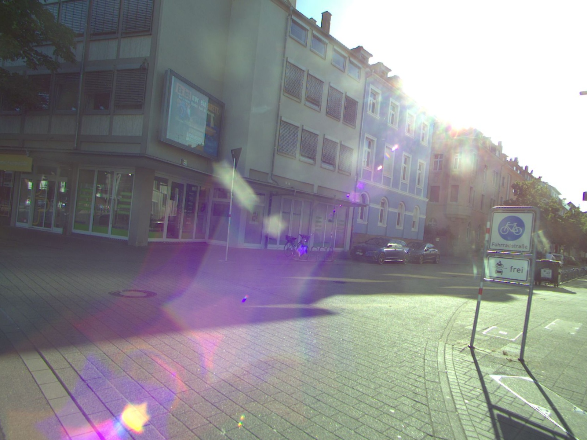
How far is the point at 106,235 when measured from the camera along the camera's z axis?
50.2 ft

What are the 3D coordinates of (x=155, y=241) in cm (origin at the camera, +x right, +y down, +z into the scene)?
(-574, 88, 1560)

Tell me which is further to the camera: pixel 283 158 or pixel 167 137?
pixel 283 158

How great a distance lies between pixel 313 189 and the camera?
21830mm

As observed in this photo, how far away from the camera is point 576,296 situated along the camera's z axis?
45.3 ft

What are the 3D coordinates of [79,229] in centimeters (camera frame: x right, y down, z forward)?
(-903, 40, 1596)

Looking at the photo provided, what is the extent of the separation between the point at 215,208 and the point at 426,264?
14.6 metres

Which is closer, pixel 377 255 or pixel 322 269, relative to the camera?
pixel 322 269

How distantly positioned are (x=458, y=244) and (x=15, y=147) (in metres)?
37.8

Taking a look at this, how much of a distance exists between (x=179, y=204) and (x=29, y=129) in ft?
23.3

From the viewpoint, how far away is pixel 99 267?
933 cm

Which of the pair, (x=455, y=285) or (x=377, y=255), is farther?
(x=377, y=255)

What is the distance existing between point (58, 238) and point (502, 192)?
5196cm

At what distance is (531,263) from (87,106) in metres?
17.4

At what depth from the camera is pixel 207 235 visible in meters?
18.9

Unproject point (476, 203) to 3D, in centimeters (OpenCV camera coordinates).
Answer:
(2178, -187, 4191)

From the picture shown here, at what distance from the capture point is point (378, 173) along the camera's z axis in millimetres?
26775

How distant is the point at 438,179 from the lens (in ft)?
134

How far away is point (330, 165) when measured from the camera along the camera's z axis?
86.1 feet

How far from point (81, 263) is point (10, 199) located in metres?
14.5

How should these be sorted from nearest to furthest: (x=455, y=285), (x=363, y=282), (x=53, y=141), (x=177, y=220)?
(x=363, y=282), (x=455, y=285), (x=53, y=141), (x=177, y=220)

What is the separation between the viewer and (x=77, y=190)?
16120 mm

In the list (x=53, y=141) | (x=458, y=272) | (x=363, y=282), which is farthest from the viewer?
(x=458, y=272)
